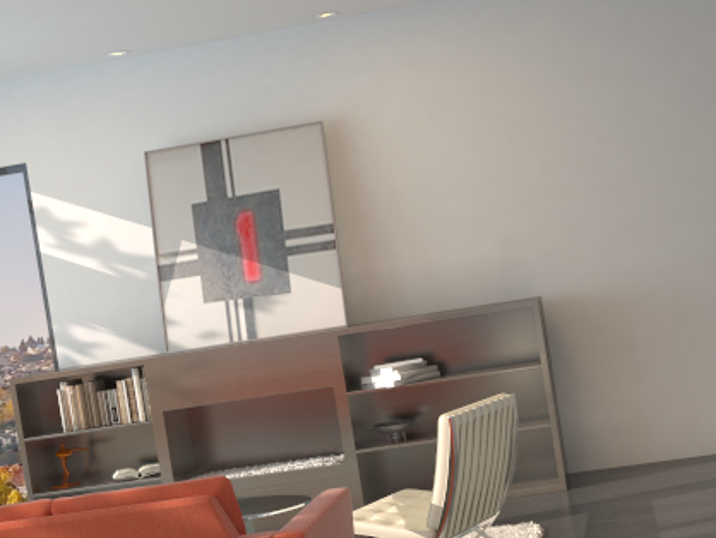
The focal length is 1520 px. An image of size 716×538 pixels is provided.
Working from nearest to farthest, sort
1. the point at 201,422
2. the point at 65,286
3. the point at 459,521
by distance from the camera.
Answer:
the point at 459,521, the point at 201,422, the point at 65,286

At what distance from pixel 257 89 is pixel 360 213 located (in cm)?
106

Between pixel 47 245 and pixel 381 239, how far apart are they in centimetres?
229

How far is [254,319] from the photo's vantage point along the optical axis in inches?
383

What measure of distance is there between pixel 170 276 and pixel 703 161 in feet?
11.4

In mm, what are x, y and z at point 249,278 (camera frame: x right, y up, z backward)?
(-700, -62, -9780)

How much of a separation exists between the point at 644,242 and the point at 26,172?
416cm

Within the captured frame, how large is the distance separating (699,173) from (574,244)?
895mm

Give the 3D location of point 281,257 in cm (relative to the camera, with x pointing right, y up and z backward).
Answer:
(-49, 7, -976)

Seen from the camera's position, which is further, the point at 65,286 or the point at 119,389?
the point at 65,286

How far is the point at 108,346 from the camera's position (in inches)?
403

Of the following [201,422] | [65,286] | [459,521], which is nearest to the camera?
[459,521]

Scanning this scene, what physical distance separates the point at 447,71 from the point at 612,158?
1197 mm

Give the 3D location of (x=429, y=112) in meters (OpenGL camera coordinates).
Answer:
(0.46, 1.01, -9.88)

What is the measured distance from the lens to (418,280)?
32.5 feet

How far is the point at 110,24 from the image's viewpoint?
29.4 feet

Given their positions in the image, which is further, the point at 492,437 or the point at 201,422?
the point at 201,422

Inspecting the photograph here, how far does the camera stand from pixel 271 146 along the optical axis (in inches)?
389

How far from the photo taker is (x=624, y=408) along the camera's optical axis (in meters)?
9.72

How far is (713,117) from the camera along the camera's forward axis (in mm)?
9611

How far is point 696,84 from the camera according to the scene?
9.62m

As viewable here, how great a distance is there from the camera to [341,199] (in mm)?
9981

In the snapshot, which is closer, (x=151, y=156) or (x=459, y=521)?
(x=459, y=521)
